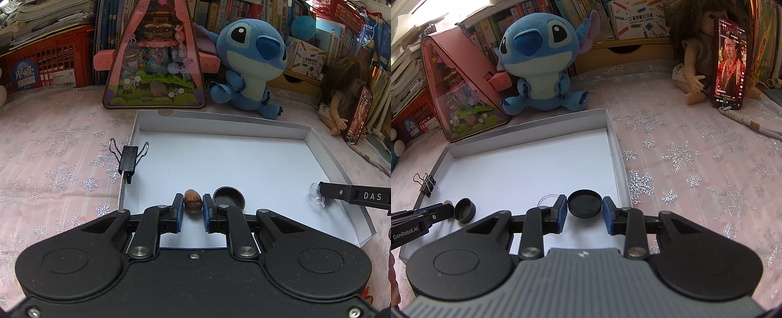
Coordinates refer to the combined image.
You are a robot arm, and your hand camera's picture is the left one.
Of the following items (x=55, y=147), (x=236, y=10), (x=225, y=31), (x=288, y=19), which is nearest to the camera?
(x=55, y=147)

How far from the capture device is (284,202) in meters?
0.196

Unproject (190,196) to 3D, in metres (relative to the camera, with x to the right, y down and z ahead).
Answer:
(-0.004, 0.040, 0.167)

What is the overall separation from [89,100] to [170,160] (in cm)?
21.0

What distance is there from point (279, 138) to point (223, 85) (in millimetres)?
133

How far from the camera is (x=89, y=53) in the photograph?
0.951ft

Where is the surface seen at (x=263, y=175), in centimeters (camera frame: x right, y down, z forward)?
(9.0, 2.8, 22.3)

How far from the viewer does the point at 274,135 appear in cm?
28.6

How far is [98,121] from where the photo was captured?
9.84 inches

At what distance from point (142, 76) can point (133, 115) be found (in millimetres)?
67

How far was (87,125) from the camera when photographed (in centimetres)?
23.8

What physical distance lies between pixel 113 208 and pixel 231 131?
0.634 ft

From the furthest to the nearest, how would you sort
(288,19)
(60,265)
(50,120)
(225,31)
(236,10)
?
(288,19) → (236,10) → (225,31) → (50,120) → (60,265)

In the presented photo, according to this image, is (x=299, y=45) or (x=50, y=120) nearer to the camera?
(x=50, y=120)

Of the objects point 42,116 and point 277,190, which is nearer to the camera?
point 277,190

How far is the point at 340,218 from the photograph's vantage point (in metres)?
0.186

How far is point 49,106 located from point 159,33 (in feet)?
0.802

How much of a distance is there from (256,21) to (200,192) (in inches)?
12.00

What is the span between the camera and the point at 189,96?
30.9 cm

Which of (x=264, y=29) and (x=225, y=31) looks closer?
(x=264, y=29)

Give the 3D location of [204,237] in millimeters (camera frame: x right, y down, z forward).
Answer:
(9, 76, 153)

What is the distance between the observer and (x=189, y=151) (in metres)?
0.233

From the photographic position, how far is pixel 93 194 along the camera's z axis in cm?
16.3
